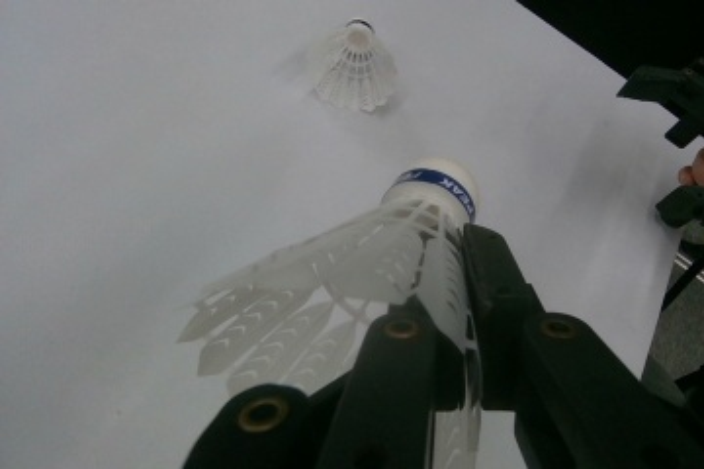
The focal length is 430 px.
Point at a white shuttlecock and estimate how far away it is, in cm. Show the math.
Position in the image: (349, 59)
Endpoints: (318, 95), (384, 51)
Size in pixels = √((384 - 318)² + (95 - 51)²) = 79 px
True size ≈ 6.2 cm
Depth = focal length × true size / size in pixels = 430 × 6.2 / 79 = 33.7 cm
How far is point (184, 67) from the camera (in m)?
0.291
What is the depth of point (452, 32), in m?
0.397
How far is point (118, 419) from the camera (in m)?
0.200
